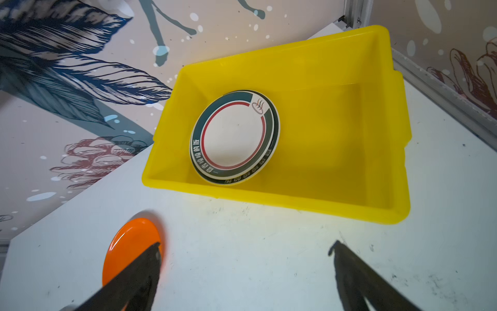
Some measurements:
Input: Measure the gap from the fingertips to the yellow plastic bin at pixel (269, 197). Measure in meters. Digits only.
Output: 0.118
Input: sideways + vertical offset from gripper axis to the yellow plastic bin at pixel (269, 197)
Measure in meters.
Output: right by 0.025, down by 0.051
